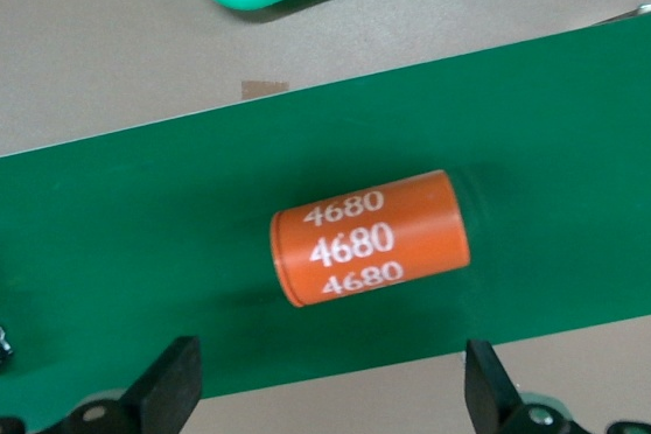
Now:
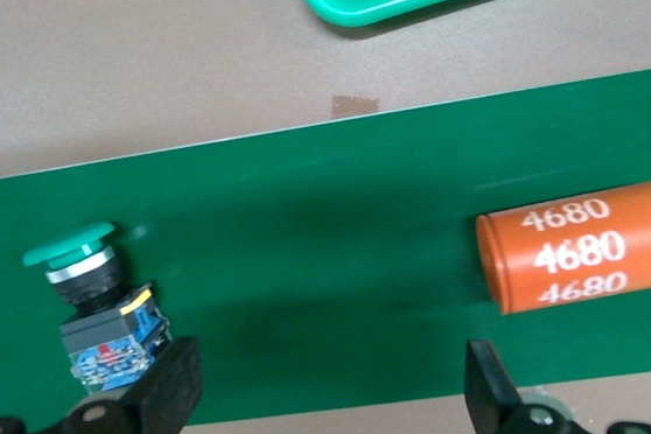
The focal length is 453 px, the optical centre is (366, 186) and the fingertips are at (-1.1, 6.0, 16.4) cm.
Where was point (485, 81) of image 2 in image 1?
[392, 58]
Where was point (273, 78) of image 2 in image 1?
[180, 66]
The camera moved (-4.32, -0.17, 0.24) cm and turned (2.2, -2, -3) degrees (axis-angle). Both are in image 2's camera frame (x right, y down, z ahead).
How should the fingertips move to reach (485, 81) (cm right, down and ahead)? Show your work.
Match in image 1: (392, 58)
Lens distortion: small
Without the rotation = (392, 58) rotated by (-2.2, 2, 3) degrees = (414, 78)
Shift in x = 414 - 485 = -71 px
Pixels from centre = 414 - 366 = 48 px
Depth = (focal length * move right - pixels from centre * move ahead) / shift = (453 * (-4.32) - 48 * 0.24) / (-71) = (-1956.96 - 11.52) / (-71) = -1968.48 / (-71) = 27.7 cm
Right of the camera = (x - centre x) * depth / focal length = (485 - 366) * 27.7 / 453 = 7.3 cm
Down from the camera = (y - centre y) * depth / focal length = (81 - 186) * 27.7 / 453 = -6.4 cm
From the fingertips = (right, down, depth) - fingertips = (7.3, -6.4, 27.7) - (-1.1, 6.0, 16.4) = (8.4, -12.4, 11.3) cm
Between the fingers? no
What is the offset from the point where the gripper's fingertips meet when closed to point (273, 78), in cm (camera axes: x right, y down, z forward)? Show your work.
Match in image 1: (180, 66)
Lens distortion: small
Without the rotation = (180, 66) rotated by (-2.2, 2, 3) degrees = (206, 77)
Shift in x = 206 - 273 = -67 px
Pixels from centre = 206 - 366 = -160 px
Depth = (focal length * move right - pixels from centre * move ahead) / shift = (453 * (-4.32) - (-160) * 0.24) / (-67) = (-1956.96 - (-38.4)) / (-67) = -1918.56 / (-67) = 28.6 cm
Right of the camera = (x - centre x) * depth / focal length = (273 - 366) * 28.6 / 453 = -5.9 cm
Down from the camera = (y - centre y) * depth / focal length = (78 - 186) * 28.6 / 453 = -6.8 cm
From the fingertips = (right, down, depth) - fingertips = (-5.9, -6.8, 28.6) - (-1.1, 6.0, 16.4) = (-4.8, -12.8, 12.2) cm
Between the fingers? no
